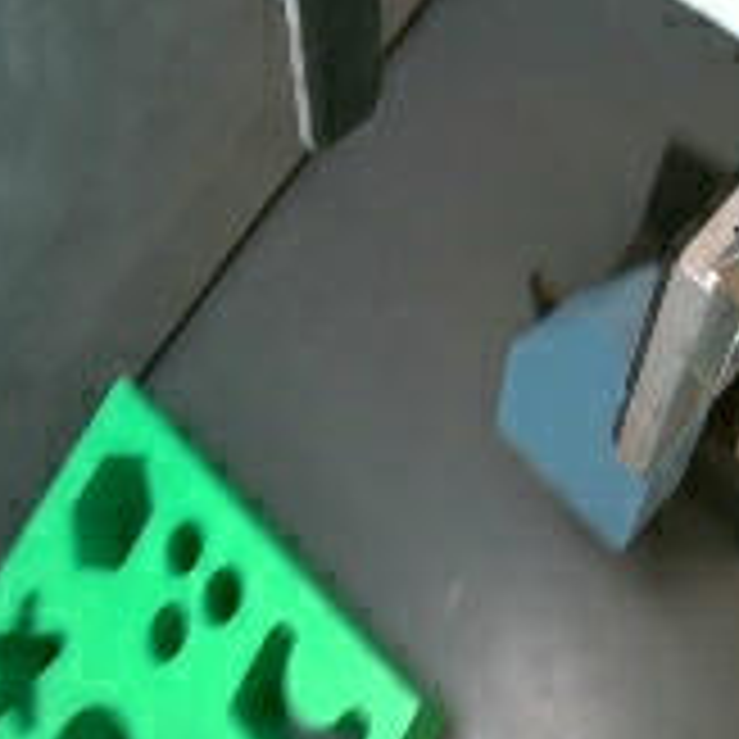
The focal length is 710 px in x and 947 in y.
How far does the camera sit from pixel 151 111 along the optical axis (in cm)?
45.7

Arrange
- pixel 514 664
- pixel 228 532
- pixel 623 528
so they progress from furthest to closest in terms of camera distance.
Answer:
pixel 228 532
pixel 514 664
pixel 623 528

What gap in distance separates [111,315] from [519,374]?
0.299 m

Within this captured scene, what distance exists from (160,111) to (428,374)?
0.695 feet

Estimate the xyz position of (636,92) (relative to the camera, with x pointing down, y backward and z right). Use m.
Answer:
(-0.123, -0.412, 0.159)

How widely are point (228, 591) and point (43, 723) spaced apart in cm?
10.4

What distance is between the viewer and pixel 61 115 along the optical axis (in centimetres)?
44.7

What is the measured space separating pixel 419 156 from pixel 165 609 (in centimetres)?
25.3

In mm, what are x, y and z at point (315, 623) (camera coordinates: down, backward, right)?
(88, -327, -25)

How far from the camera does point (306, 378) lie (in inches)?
17.08

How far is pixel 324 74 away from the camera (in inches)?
6.20

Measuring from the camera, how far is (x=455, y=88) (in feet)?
1.520

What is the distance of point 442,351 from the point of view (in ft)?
1.330

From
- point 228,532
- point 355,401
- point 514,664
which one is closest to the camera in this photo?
point 514,664

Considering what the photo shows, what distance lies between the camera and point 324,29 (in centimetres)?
15.2

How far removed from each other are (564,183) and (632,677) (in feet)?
0.695

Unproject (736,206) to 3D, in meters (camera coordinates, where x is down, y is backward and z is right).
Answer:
(-0.019, -0.104, 0.056)

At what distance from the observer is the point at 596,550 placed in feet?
1.110

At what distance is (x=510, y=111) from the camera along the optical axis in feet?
1.448

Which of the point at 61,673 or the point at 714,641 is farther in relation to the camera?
the point at 61,673

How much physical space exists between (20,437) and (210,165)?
17.5cm

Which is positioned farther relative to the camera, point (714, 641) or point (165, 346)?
point (165, 346)

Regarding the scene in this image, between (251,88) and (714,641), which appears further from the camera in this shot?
(251,88)
